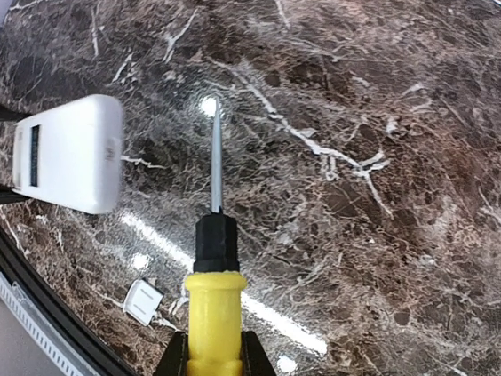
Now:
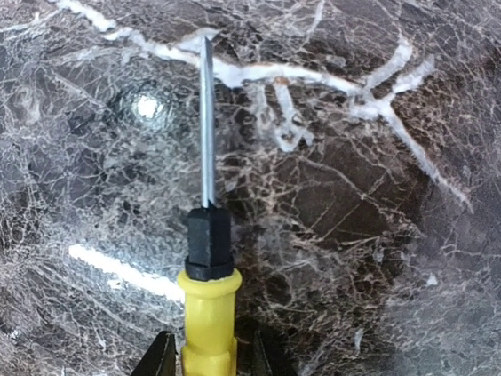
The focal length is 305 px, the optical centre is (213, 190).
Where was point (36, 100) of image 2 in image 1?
[229, 129]
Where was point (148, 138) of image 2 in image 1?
[281, 162]
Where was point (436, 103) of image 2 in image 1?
[386, 176]
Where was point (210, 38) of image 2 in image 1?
[312, 133]
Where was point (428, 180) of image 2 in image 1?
[376, 202]
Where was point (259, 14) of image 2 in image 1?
[332, 129]
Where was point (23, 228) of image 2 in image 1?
[204, 184]
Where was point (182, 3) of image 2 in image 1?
[305, 114]
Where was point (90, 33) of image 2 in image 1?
[263, 110]
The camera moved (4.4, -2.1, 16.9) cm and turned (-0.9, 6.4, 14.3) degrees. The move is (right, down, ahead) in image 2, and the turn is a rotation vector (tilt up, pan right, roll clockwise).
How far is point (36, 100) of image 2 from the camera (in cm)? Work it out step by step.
Same point in image 1: (229, 129)
Lens distortion: too large to triangulate
Depth ≈ 11.0 cm
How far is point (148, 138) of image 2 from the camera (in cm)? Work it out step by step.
Same point in image 1: (281, 162)
Lens distortion: small
Corrected for the turn = (281, 162) rotated by (0.9, -6.4, -14.3) degrees = (237, 146)
Disparity in x = 237 − 148 = 89 px
Pixels from centre = 237 − 213 = 24 px
Depth = (focal length × move right − pixels from centre × move ahead) / disparity = (305 × 4.4 − 24 × 16.9) / 89 = (1342 − 405.6) / 89 = 936.4 / 89 = 10.5 cm
